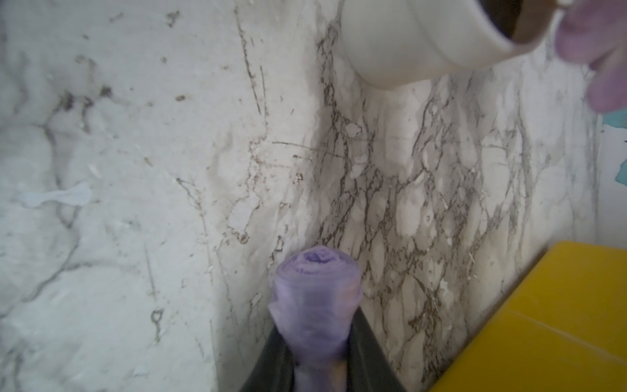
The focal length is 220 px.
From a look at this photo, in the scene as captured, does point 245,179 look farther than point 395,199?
No

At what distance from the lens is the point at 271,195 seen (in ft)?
0.32

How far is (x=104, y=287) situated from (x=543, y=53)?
334 millimetres

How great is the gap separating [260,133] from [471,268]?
172 millimetres

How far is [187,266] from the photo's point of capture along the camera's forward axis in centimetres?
8.3

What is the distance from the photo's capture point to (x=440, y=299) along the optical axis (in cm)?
14.8

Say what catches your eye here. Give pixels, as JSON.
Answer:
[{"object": "lilac roll", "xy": [315, 299]}]

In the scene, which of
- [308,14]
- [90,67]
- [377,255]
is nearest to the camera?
[90,67]

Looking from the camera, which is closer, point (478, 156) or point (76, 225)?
point (76, 225)

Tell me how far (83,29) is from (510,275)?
0.29 m

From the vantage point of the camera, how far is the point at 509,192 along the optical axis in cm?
18.1

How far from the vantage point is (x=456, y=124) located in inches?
5.79

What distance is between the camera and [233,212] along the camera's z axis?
9.0cm

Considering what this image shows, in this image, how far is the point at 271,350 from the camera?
0.07 meters

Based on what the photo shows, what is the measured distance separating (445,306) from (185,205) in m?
0.17

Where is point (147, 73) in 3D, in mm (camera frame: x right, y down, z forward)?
(-58, -39, 76)

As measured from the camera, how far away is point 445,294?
0.15 m

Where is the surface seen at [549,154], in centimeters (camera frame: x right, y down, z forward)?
(22.6, -3.6, 21.0)
